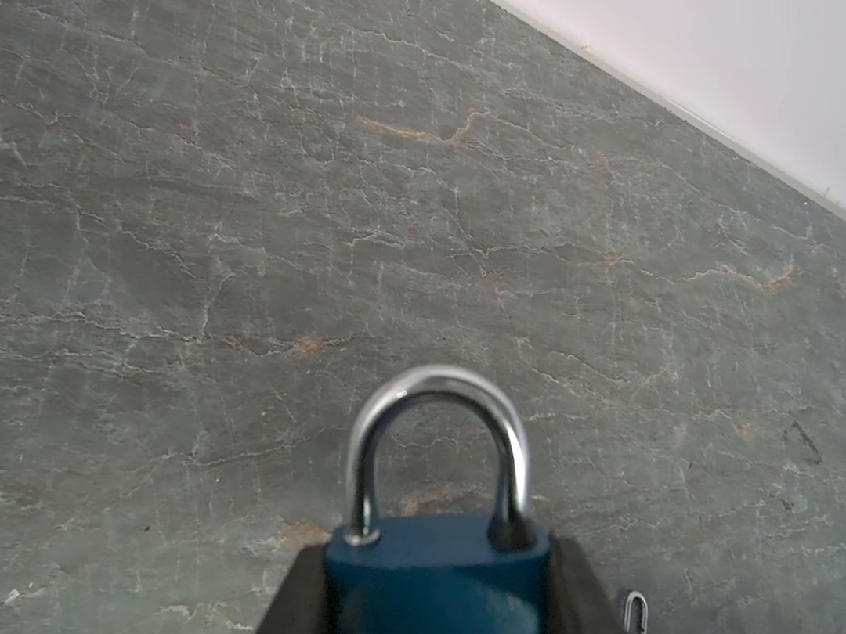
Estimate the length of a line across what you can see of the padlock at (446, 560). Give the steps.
Real size ≈ 3.5 cm
Endpoints: (325, 560), (547, 560)
Apparent size = 547 - 325 = 222 px
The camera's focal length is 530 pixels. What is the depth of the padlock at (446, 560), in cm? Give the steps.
Distance from the camera = focal length · real size / apparent size = 530 · 3.5 / 222 = 8.4 cm
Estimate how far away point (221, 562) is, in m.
0.273
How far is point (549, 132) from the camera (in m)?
0.482
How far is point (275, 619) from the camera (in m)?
0.073
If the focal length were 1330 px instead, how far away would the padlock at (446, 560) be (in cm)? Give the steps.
Distance from the camera = focal length · real size / apparent size = 1330 · 3.5 / 222 = 21.0 cm
